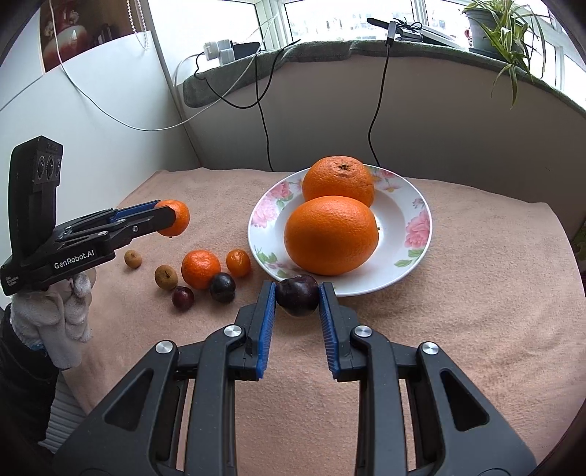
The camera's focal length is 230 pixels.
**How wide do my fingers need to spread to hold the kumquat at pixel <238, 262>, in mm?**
24 mm.

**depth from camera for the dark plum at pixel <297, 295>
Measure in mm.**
109 mm.

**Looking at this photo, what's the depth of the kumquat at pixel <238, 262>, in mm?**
208 mm.

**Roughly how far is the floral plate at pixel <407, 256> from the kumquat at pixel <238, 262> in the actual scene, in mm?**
150 mm.

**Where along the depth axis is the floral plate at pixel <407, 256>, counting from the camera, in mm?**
165 mm.

